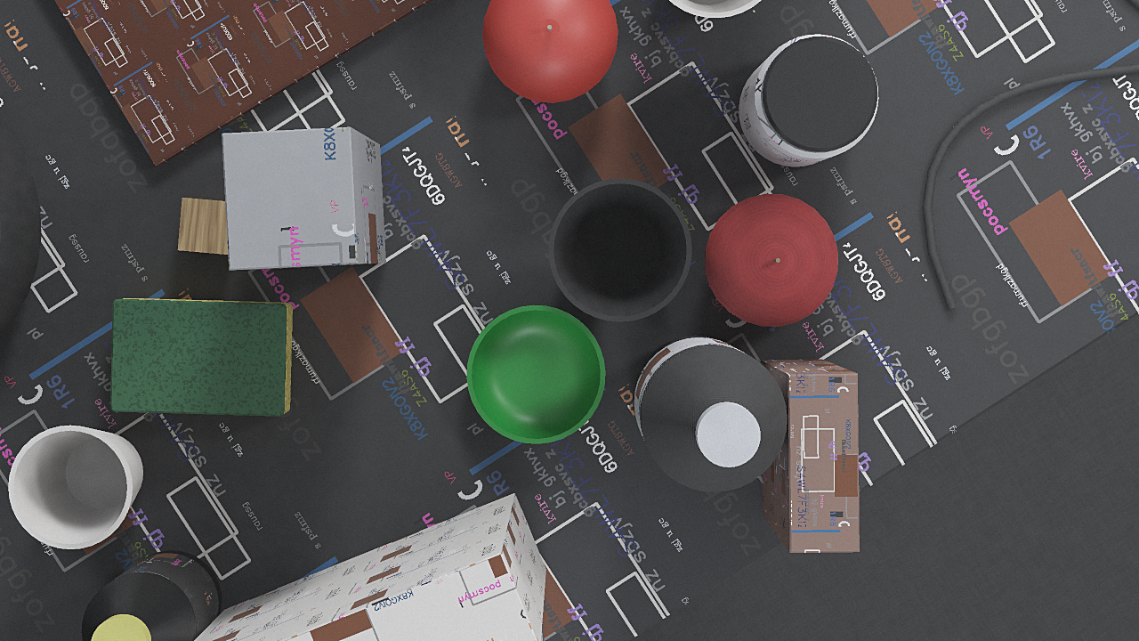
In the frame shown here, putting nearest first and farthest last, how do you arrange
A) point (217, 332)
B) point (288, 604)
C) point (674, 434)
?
point (674, 434)
point (288, 604)
point (217, 332)

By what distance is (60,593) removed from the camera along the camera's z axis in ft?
4.764

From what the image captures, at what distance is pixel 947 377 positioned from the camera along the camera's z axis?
144.9cm

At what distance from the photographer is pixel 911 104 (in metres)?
1.444

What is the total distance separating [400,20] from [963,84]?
337 mm

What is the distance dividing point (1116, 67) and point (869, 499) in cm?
85.3

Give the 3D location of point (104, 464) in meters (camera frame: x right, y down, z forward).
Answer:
(-0.278, 0.086, 1.446)

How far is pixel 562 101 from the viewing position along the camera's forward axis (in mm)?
1410

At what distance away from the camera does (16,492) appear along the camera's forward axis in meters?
1.361

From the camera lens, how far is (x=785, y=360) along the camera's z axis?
144.1 centimetres

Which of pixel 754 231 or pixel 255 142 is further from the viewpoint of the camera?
pixel 754 231

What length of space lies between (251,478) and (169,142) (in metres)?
0.206

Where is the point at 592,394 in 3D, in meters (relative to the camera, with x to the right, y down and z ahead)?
(0.013, 0.044, 1.434)

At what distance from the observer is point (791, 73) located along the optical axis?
1294 mm

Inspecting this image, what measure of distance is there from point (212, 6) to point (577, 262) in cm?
26.3

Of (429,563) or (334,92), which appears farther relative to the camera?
(334,92)

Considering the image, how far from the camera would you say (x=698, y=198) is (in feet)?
4.744
